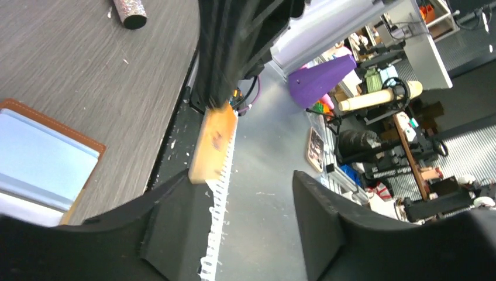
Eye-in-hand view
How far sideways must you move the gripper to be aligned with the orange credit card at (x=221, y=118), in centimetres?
1.2 centimetres to the left
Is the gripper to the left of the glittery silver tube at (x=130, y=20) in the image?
No
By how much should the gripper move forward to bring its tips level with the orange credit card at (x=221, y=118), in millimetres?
22 millimetres
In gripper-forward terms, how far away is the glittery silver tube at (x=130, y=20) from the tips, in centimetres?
32.3 centimetres
